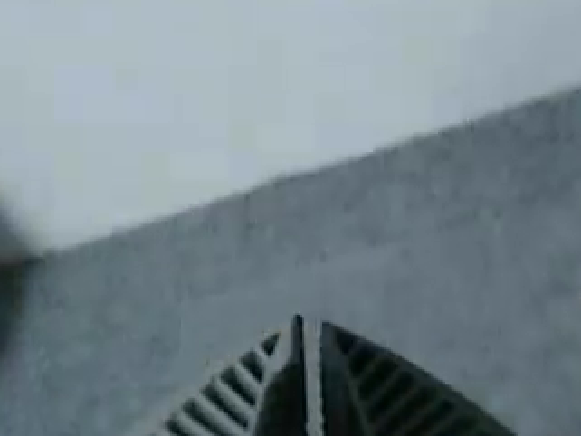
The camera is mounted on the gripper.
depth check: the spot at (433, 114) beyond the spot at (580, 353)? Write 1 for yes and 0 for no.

1

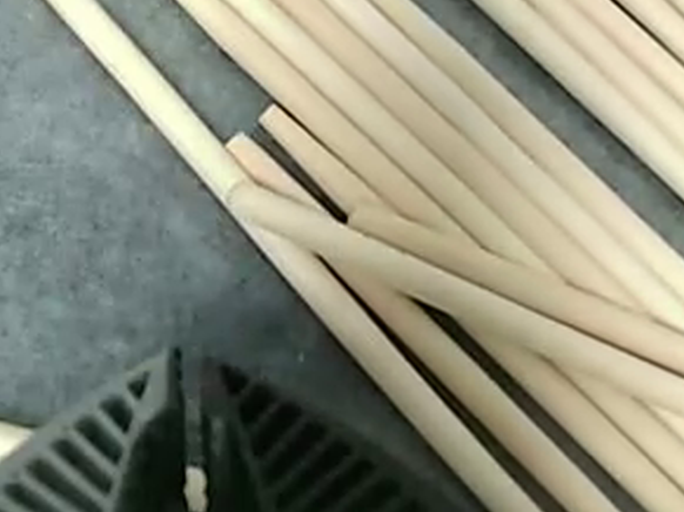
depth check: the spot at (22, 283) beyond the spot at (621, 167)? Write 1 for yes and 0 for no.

0

